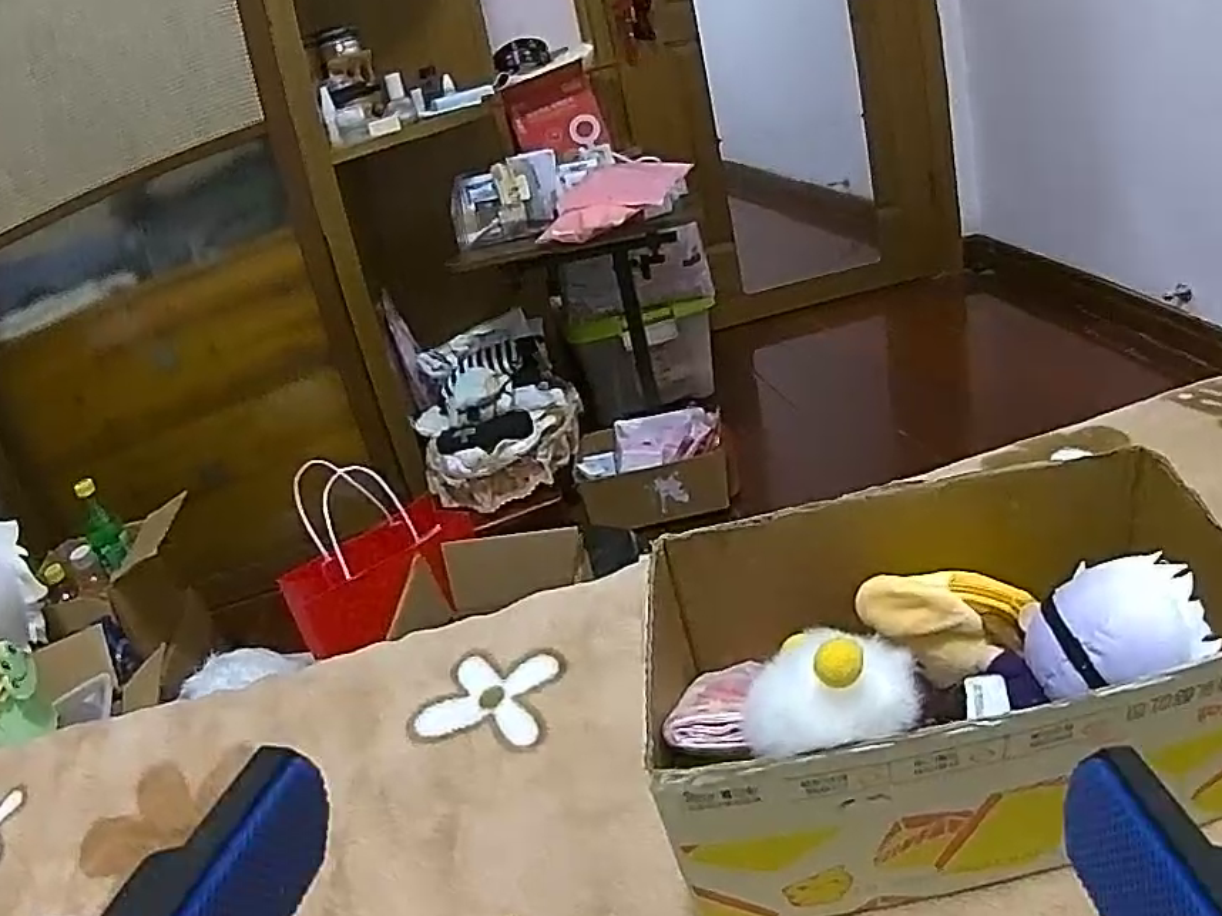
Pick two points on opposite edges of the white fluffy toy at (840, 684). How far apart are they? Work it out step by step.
Physical span ≈ 5.9 cm
Edge pixels: (744, 704), (916, 670)
Apparent span = √((916 − 744)² + (704 − 670)²) = 175 px
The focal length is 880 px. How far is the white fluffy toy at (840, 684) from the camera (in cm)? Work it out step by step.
Depth = focal length × physical span / apparent span = 880 × 5.9 / 175 = 29.7 cm
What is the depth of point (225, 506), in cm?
140.4
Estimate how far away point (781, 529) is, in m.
0.398
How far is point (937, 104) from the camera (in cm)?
206.4
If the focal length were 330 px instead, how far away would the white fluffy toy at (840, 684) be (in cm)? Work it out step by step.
Depth = focal length × physical span / apparent span = 330 × 5.9 / 175 = 11.1 cm
